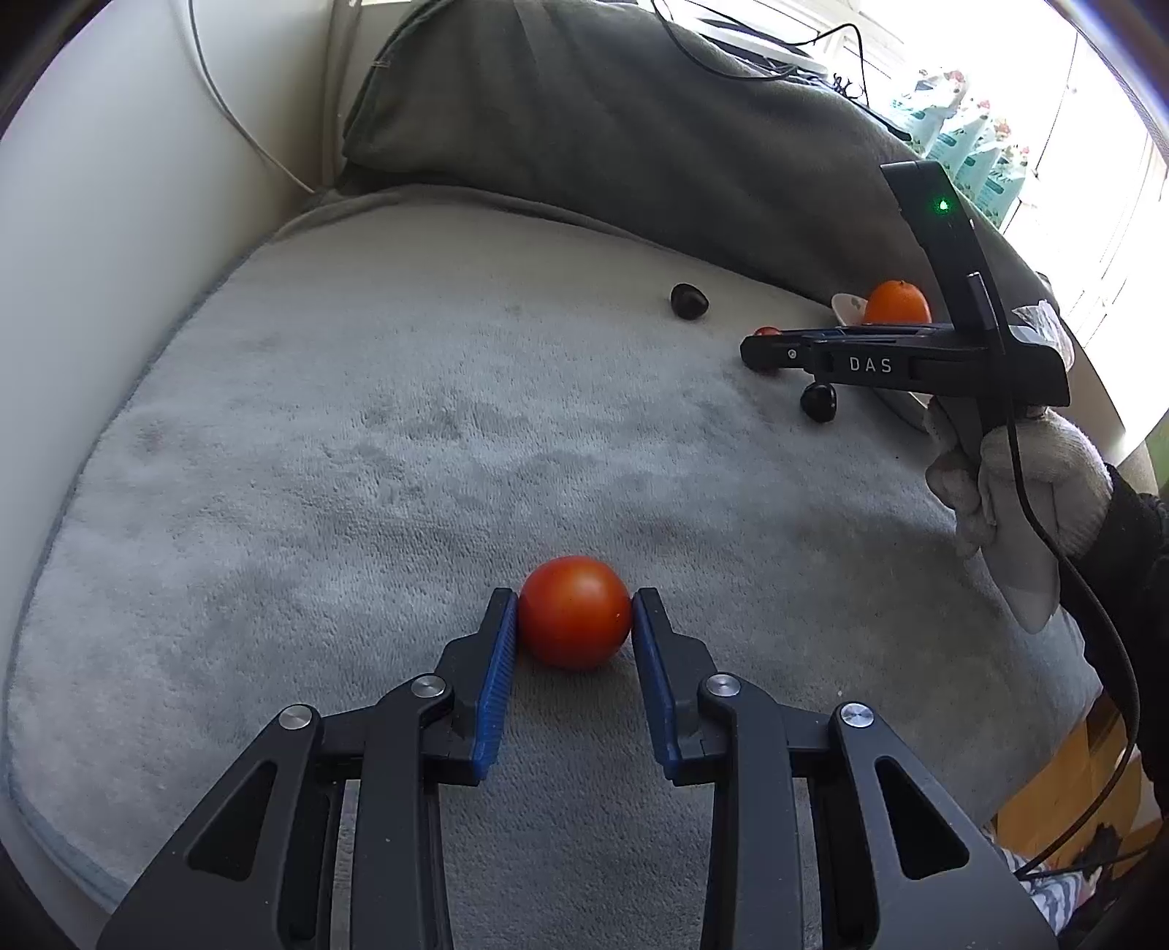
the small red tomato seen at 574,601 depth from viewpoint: 10 centimeters
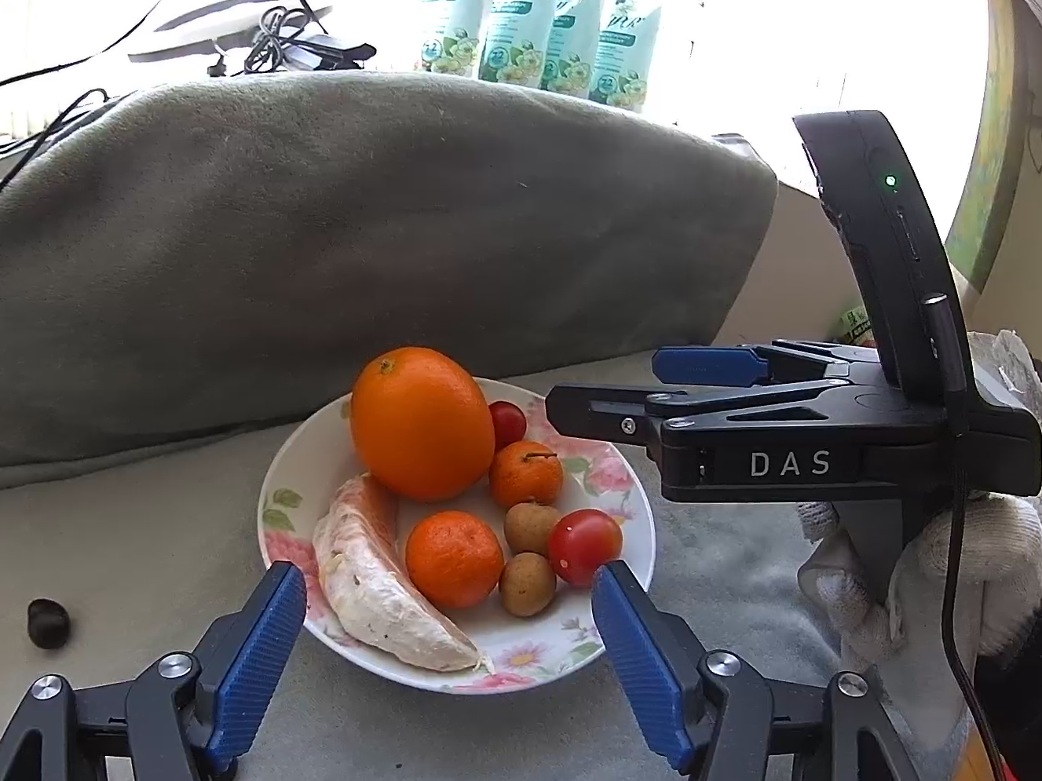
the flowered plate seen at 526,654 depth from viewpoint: 17 centimeters
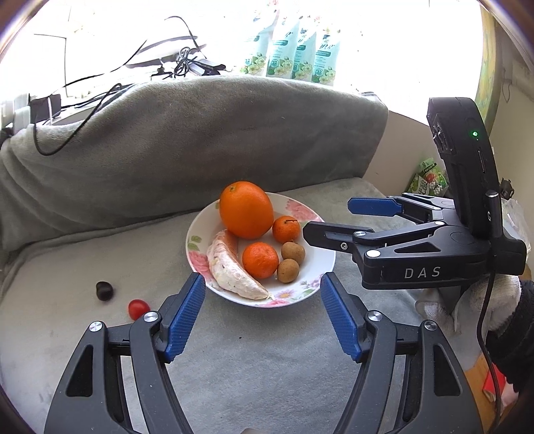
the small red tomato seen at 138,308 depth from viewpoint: 17 centimeters
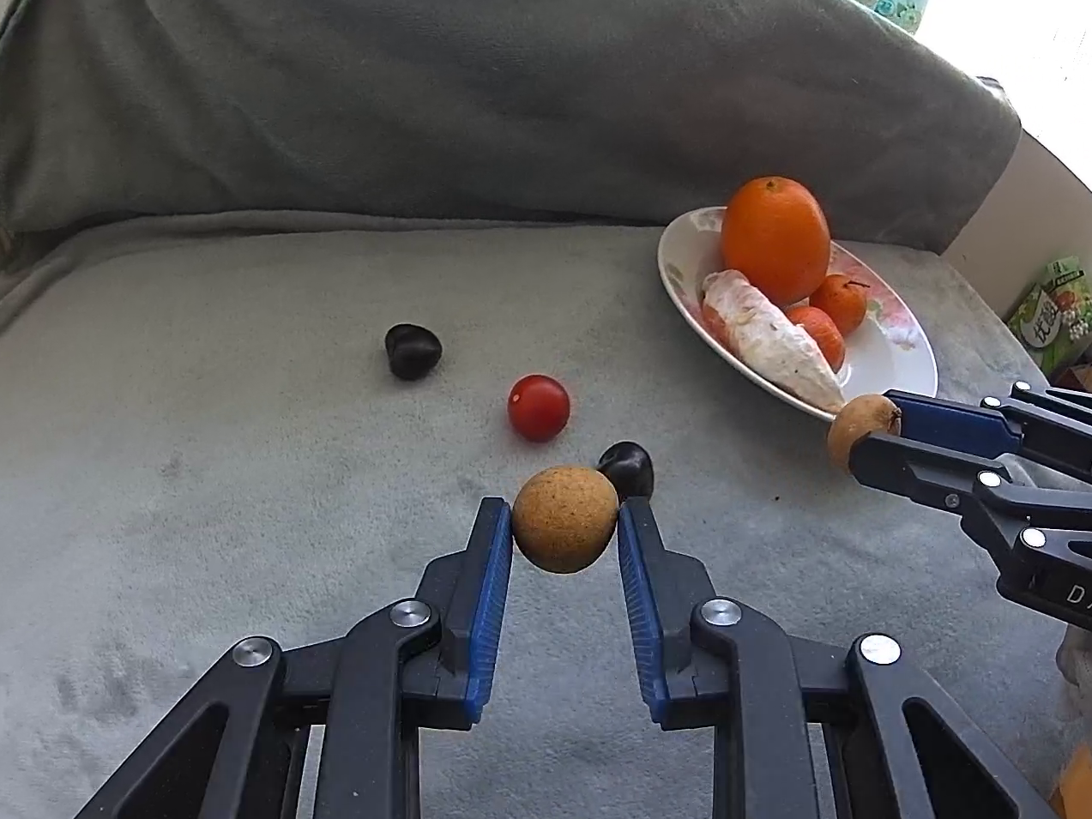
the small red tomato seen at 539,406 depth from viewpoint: 20 centimeters
